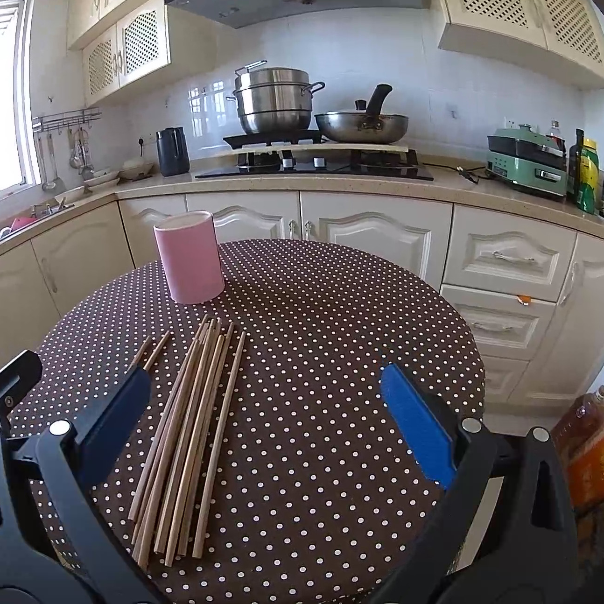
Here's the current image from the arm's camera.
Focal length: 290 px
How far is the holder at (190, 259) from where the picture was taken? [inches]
Approx. 14.1 inches
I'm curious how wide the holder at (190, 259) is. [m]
Approx. 0.077 meters
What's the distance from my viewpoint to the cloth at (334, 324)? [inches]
Approx. 12.6 inches
